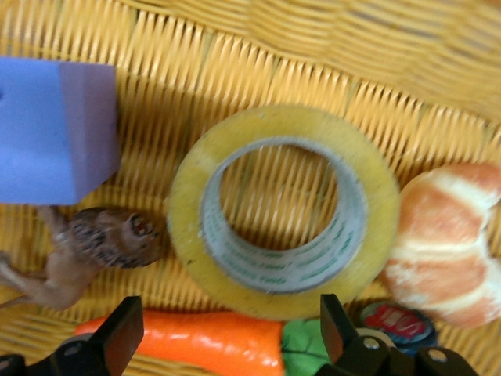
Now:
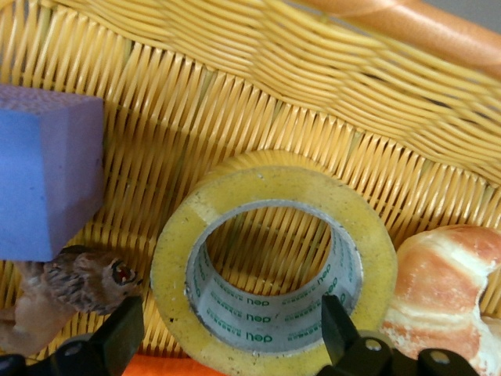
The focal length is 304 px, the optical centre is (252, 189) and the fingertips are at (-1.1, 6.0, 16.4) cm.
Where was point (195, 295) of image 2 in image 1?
[210, 238]
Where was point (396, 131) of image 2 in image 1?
[390, 76]
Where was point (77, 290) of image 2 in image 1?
[100, 243]
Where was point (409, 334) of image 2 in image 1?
[414, 266]
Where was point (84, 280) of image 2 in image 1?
[106, 233]
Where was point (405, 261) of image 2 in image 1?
[407, 198]
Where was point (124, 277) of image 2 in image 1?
[142, 229]
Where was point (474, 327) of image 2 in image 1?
[479, 257]
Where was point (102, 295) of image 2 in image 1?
[123, 247]
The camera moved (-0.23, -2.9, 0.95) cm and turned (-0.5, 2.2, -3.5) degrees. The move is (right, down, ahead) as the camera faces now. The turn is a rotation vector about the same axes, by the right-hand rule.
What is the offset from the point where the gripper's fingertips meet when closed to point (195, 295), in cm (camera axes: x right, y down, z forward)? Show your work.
Match in image 1: (210, 238)
Lens distortion: small
With the camera's turn undone = (210, 238) rotated by (0.5, -2.2, 3.5) degrees = (195, 233)
Parallax in y = 233 − 295 = -62 px
Pixels from centre = 233 − 189 = 44 px
Depth = (focal length × move down − pixels from centre × move ahead) ÷ parallax = (304 × (-2.9) − 44 × 0.95) ÷ (-62) = (-881.6 − 41.8) ÷ (-62) = -923.4 ÷ (-62) = 14.9 cm
Right of the camera = (x − centre x) × depth ÷ focal length = (195 − 252) × 14.9 ÷ 304 = -2.8 cm
Down from the camera = (y − centre y) × depth ÷ focal length = (295 − 189) × 14.9 ÷ 304 = 5.2 cm
From the fingertips = (right, down, depth) − fingertips = (-2.8, 5.2, 14.9) − (-1.1, 6.0, 16.4) = (-1.7, -0.8, -1.5) cm
Is that point where the fingertips would close? yes
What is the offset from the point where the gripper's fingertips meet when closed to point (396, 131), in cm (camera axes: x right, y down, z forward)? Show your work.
Match in image 1: (390, 76)
Lens distortion: small
With the camera's turn undone = (390, 76) rotated by (0.5, -2.2, 3.5) degrees = (383, 83)
Parallax in y = 83 − 131 = -48 px
Pixels from centre = 83 − 189 = -106 px
Depth = (focal length × move down − pixels from centre × move ahead) ÷ parallax = (304 × (-2.9) − (-106) × 0.95) ÷ (-48) = (-881.6 − (-100.7)) ÷ (-48) = -780.9 ÷ (-48) = 16.3 cm
Right of the camera = (x − centre x) × depth ÷ focal length = (396 − 252) × 16.3 ÷ 304 = 7.7 cm
Down from the camera = (y − centre y) × depth ÷ focal length = (131 − 189) × 16.3 ÷ 304 = -3.1 cm
From the fingertips = (right, down, depth) − fingertips = (7.7, -3.1, 16.3) − (-1.1, 6.0, 16.4) = (8.8, -9.1, -0.1) cm
Is that point where the fingertips would close? no
